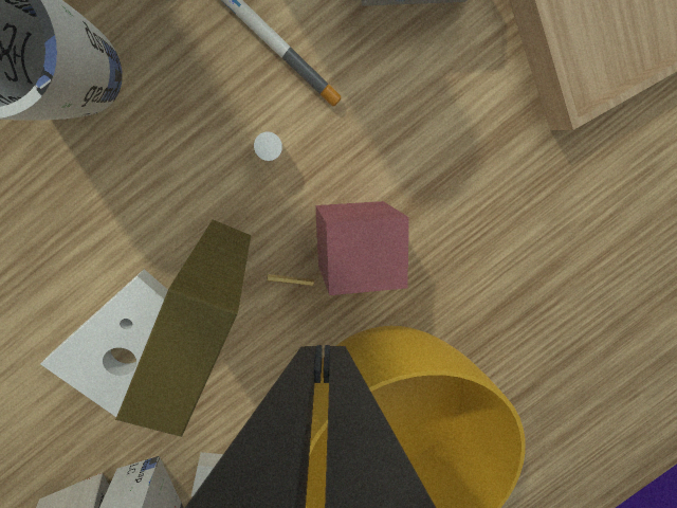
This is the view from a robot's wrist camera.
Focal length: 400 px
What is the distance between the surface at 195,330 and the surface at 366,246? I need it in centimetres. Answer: 10.4 centimeters.
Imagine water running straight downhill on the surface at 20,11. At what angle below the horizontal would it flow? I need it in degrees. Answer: 86 degrees.
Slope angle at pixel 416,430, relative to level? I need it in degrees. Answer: 0 degrees.
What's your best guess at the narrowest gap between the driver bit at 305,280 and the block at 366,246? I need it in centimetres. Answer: 1.0 centimeters.
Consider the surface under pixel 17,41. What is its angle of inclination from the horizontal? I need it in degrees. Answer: 84 degrees.
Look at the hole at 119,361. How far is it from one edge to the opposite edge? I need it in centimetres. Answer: 2.0 centimeters.
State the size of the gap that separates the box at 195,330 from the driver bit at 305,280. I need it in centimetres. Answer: 2.0 centimeters.
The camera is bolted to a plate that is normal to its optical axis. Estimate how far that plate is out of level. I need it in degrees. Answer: 19 degrees.
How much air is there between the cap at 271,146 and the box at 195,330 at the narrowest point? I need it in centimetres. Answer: 4.8 centimeters.
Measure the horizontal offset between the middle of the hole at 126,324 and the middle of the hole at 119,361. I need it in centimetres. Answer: 2.7 centimeters.
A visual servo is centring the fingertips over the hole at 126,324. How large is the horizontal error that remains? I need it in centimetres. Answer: 11.7 centimeters.
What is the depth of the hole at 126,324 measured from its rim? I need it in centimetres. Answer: 0.9 centimeters.
